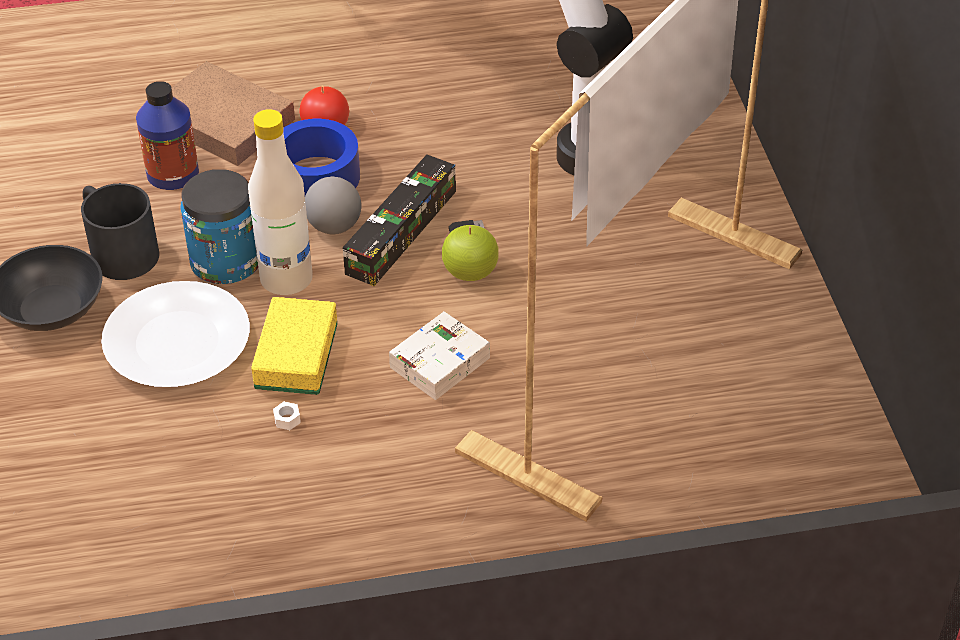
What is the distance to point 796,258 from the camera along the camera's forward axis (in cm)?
202.5

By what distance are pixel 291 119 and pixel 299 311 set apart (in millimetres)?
368

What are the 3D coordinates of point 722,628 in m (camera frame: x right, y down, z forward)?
(0.235, 0.299, 1.713)

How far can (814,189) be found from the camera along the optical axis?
199.9cm

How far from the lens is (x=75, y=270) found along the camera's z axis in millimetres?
2002

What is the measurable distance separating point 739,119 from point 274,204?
0.640 meters

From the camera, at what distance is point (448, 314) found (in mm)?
1938

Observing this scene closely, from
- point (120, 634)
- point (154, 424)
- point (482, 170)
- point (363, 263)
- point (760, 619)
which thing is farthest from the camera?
point (482, 170)

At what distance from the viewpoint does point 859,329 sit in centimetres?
191.2

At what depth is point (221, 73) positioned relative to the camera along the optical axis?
223.5 cm

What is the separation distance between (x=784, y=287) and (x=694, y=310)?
0.111m

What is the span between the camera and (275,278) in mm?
1981

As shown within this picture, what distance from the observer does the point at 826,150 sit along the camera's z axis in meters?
1.940

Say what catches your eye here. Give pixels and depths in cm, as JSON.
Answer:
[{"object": "plate", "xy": [175, 333], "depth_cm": 195.1}, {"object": "box", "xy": [399, 220], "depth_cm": 201.9}]

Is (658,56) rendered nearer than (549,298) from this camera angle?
Yes

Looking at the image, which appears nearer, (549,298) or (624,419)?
(624,419)

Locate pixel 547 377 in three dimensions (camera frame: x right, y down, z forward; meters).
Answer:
(0.073, 0.062, 1.908)

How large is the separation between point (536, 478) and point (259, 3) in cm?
90.9
